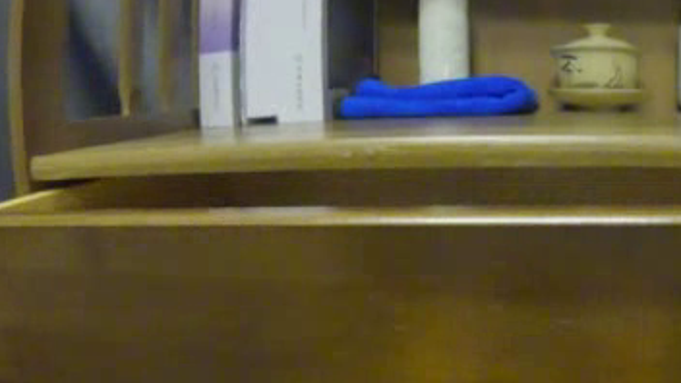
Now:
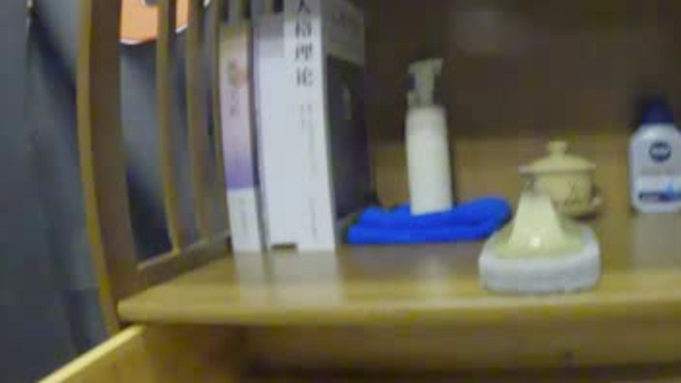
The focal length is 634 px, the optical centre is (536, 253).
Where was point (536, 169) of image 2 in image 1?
[572, 46]
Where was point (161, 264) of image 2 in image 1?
[103, 123]
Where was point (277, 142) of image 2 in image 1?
out of view
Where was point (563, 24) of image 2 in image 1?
out of view
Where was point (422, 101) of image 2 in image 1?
out of view
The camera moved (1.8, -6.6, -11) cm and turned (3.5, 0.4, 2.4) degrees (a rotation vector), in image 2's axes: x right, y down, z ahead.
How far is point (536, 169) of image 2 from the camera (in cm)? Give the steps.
Match in image 1: (572, 46)
Lens distortion: too large to triangulate
Depth by eye ≈ 62.3 cm
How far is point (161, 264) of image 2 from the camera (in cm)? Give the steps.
Match in image 1: (103, 123)
Lens distortion: too large to triangulate
Depth by eye ≈ 43.0 cm
